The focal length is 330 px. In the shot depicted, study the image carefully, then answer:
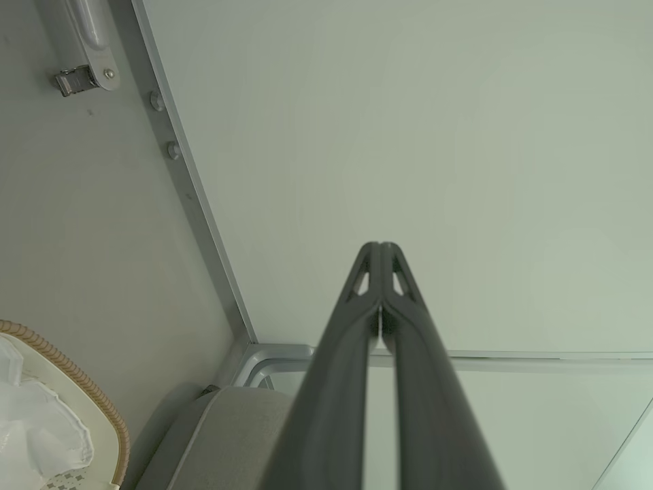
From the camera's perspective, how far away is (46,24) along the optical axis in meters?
0.411

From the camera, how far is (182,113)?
659 millimetres

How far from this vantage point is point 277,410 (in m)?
0.592

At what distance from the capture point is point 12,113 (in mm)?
393

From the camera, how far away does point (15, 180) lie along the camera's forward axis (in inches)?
15.99

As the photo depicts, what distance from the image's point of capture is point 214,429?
0.566 m

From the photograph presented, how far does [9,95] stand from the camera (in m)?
0.388

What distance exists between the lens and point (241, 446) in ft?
1.781

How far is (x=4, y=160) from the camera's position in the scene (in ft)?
1.284
